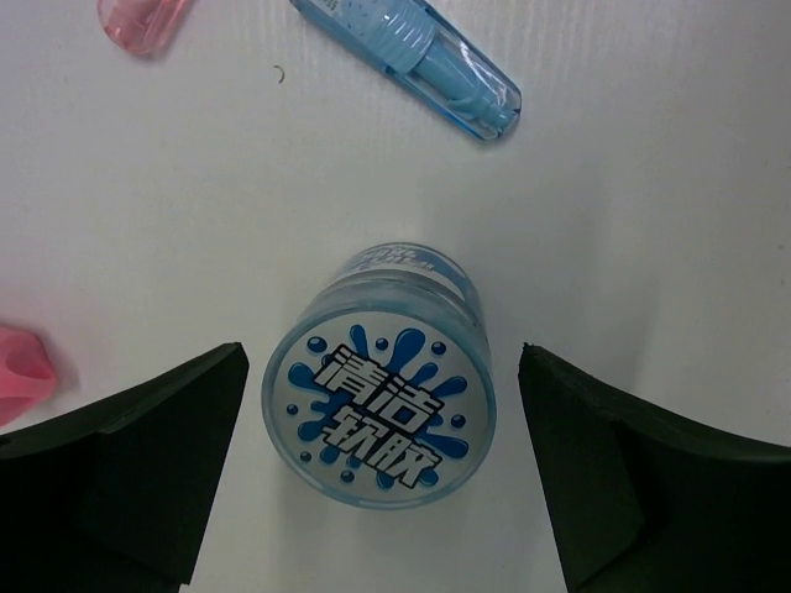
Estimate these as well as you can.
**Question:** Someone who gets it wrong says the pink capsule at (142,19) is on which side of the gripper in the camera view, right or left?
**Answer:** Right

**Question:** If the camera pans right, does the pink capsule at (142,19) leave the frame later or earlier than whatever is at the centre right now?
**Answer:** Earlier

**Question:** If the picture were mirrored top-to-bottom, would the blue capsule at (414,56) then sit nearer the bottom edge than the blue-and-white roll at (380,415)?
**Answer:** Yes

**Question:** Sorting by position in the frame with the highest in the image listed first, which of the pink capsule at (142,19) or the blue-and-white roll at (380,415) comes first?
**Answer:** The pink capsule

